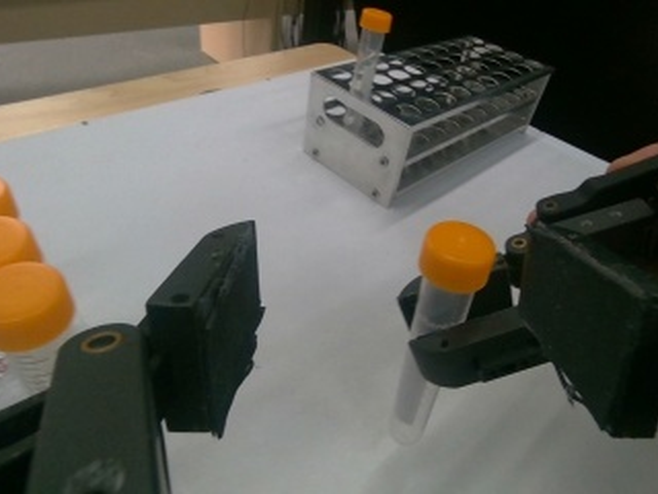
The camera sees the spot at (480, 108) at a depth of 37.2 centimeters.
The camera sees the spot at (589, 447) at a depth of 22.5 centimeters.
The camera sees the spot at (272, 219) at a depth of 32.9 centimeters.
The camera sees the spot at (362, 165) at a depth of 35.5 centimeters.
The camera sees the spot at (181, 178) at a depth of 35.2 centimeters.
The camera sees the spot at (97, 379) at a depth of 6.5 centimeters.
